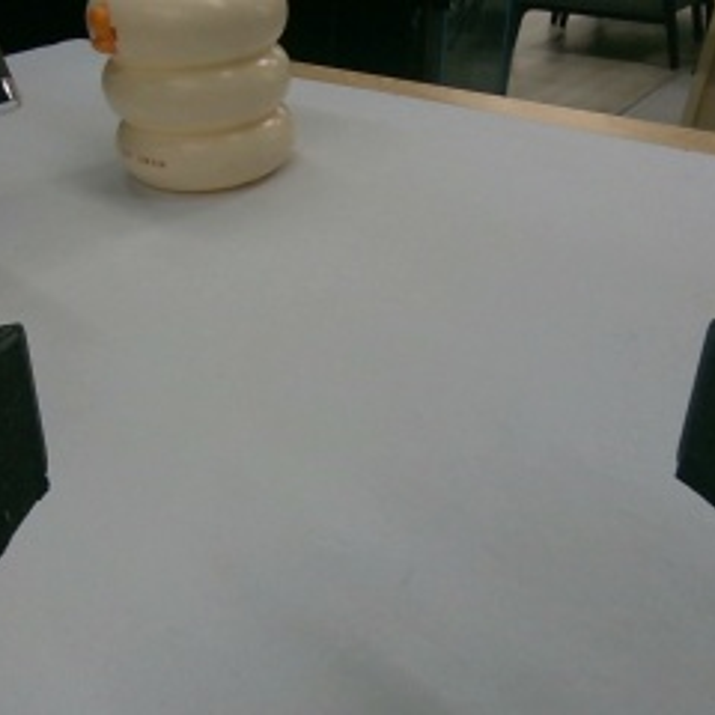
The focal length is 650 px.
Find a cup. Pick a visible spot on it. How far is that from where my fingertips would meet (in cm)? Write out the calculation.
Where the fingertips would meet: pixel (365, 394), depth ≈ 11.2 cm
Cup: pixel (198, 90), depth ≈ 32.2 cm
Ahead = object depth − fingertip depth = 32.2 − 11.2 = 21.0 cm
Right of the fingertips ≈ -6.7 cm
Down from the fingertips ≈ -13.9 cm
Total distance = √(ahead² + right² + down²) = √(21.0² + (-6.7)² + (-13.9)²) = 26.1 cm
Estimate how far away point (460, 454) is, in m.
0.20
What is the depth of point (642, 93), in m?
2.68
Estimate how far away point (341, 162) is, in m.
0.39
